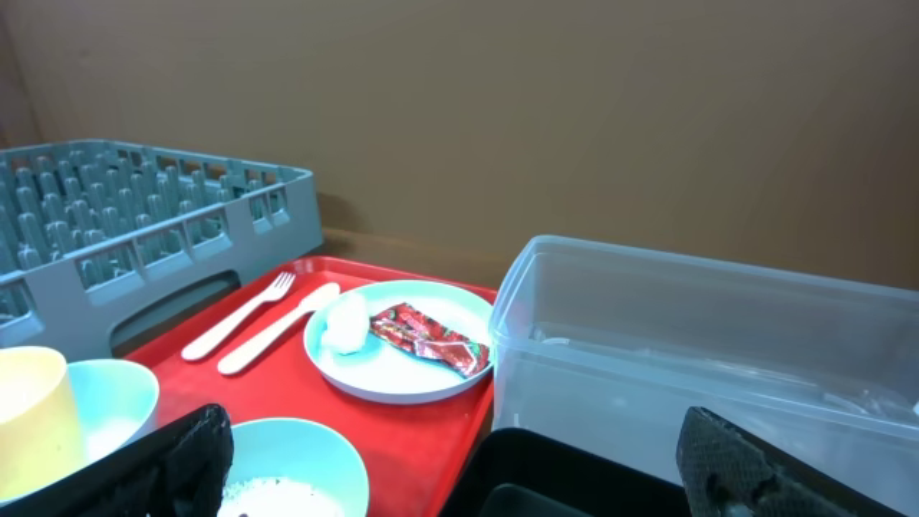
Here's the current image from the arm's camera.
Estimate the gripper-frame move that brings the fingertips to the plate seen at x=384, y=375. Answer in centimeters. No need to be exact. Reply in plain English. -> Shift 6 cm left, 18 cm down and 24 cm forward.
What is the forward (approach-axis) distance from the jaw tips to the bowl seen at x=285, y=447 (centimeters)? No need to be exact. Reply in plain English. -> Estimated 14 cm.
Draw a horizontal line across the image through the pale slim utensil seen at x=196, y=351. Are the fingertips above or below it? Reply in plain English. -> In the image, the fingertips are below the pale slim utensil seen at x=196, y=351.
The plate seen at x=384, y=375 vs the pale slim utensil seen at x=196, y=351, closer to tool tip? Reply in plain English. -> The plate is closer.
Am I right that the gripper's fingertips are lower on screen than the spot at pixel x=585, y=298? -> Yes.
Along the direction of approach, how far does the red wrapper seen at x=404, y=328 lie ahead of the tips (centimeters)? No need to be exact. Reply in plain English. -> Approx. 31 cm.
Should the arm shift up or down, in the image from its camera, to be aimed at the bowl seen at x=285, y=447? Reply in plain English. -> The gripper should go down.
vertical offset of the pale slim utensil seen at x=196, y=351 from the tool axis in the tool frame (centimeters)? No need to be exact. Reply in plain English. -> Shift 18 cm down.
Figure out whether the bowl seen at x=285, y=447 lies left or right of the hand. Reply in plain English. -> Looks like left.
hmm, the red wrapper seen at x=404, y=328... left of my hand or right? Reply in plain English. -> Pretty sure it's left.
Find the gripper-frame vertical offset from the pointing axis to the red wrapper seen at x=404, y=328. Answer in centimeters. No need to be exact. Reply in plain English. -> It's 18 cm down.
